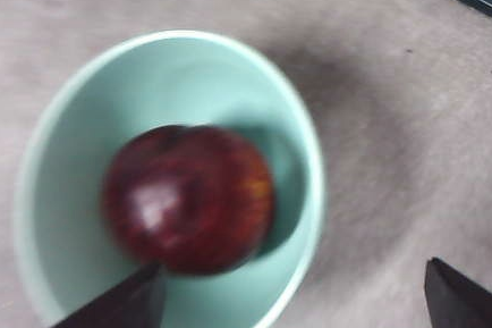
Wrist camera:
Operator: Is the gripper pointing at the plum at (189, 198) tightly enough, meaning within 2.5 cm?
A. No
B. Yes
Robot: A.
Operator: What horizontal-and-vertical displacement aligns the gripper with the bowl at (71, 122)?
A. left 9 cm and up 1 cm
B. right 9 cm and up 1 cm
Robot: A.
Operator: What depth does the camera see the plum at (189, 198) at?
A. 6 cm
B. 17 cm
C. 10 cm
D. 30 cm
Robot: B.
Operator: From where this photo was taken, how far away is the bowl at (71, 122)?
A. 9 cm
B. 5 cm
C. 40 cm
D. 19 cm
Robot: D.
